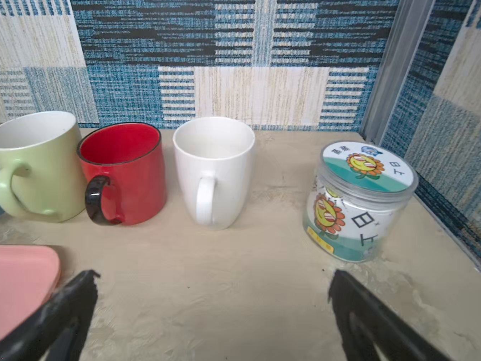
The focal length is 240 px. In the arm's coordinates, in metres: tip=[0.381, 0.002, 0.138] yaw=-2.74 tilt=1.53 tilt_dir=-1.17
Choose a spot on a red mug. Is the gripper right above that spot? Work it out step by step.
Red mug: at (119, 151)
Spot straight below the gripper: below the image
Error right in the image ≈ -0.118 m
Error up in the image ≈ 0.209 m
Image right, in the arm's axes = (cos(yaw), sin(yaw)) = (cos(-2.74), sin(-2.74)) = (-0.920, -0.391)
Image up, in the arm's axes = (-sin(yaw), cos(yaw)) = (0.391, -0.920)
Move = error right × image right + error up × image up = -0.118 × (-0.920, -0.391) + 0.209 × (0.391, -0.920) = (0.190, -0.146) m
Goal = tip + move = (0.381, 0.002) + (0.190, -0.146) = (0.571, -0.144) m
Length of the move = √(0.190² + (-0.146)²) = 0.240 m
Lined up (within 0.02 m)? 0.240 ≥ 0.02, so no
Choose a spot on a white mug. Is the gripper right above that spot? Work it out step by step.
White mug: at (212, 140)
Spot straight below the gripper: below the image
Error right in the image ≈ 0.000 m
Error up in the image ≈ 0.189 m
Image right, in the arm's axes = (cos(yaw), sin(yaw)) = (cos(-2.74), sin(-2.74)) = (-0.920, -0.391)
Image up, in the arm's axes = (-sin(yaw), cos(yaw)) = (0.391, -0.920)
Move = error right × image right + error up × image up = 0.000 × (-0.920, -0.391) + 0.189 × (0.391, -0.920) = (0.074, -0.174) m
Goal = tip + move = (0.381, 0.002) + (0.074, -0.174) = (0.455, -0.172) m
Length of the move = √(0.074² + (-0.174)²) = 0.189 m
Lined up (within 0.02 m)? 0.189 ≥ 0.02, so no
